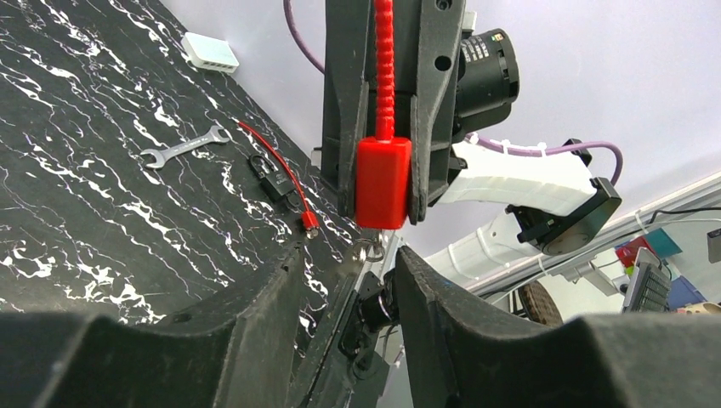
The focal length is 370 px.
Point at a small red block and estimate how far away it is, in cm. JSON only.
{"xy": [383, 156], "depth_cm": 12.6}
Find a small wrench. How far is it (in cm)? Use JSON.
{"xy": [163, 155], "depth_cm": 55.2}
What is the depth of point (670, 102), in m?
0.636
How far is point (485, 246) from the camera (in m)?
0.518
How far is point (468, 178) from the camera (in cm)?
34.6
